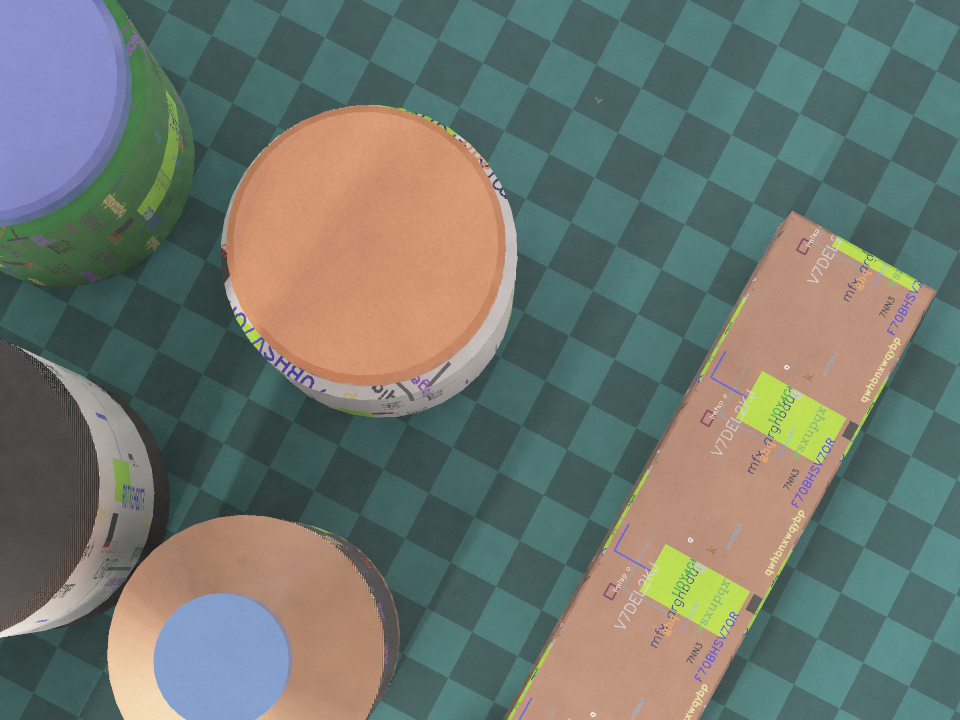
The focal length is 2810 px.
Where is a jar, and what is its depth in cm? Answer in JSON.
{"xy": [371, 259], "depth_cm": 71.4}
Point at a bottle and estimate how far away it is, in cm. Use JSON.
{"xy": [253, 626], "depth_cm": 62.2}
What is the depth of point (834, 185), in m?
0.831
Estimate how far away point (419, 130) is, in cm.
71.7
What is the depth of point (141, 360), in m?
0.828
